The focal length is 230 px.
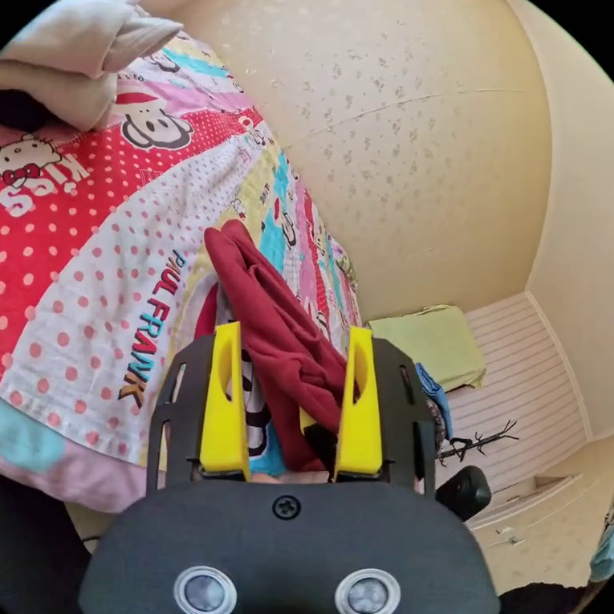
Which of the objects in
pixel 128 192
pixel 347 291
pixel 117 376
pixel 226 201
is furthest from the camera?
pixel 347 291

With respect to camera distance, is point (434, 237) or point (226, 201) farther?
point (434, 237)

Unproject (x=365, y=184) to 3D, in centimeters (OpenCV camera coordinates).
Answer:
(46.8, -98.5, 165.9)

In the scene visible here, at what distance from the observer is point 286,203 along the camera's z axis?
1.008 metres

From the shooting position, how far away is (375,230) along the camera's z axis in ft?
6.466

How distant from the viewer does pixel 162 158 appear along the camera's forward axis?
282mm

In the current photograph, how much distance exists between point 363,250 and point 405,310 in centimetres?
115.5

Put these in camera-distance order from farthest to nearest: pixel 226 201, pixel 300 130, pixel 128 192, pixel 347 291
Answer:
pixel 347 291 → pixel 300 130 → pixel 226 201 → pixel 128 192

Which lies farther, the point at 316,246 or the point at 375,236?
the point at 375,236

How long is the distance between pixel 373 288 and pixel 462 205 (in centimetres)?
128.0

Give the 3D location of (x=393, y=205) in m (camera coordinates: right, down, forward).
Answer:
(0.743, -0.880, 1.796)

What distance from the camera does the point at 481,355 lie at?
250.2cm

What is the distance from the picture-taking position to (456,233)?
196.9 cm

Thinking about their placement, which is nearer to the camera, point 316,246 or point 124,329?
point 124,329

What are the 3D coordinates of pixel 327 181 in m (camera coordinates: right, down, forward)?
(0.167, -0.977, 1.639)

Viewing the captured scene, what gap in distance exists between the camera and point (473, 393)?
231.6 cm

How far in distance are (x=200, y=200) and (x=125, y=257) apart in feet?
0.703

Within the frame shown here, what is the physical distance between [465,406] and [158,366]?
323.6cm

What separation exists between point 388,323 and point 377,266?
2.929 ft

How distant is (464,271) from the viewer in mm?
2331

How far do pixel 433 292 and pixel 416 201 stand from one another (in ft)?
4.104

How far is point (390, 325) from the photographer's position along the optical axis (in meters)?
2.786

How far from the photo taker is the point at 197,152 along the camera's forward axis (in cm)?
38.5
